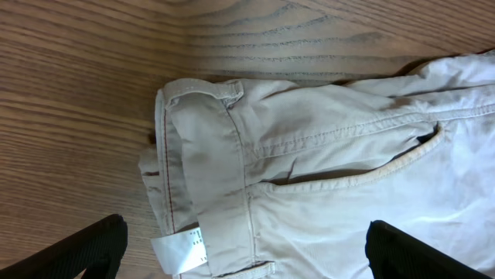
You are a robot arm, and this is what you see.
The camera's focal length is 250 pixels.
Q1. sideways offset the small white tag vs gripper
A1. 5.6 centimetres left

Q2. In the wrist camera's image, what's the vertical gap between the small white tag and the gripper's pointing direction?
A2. 9.9 centimetres down

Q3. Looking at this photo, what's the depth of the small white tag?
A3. 20.6 centimetres

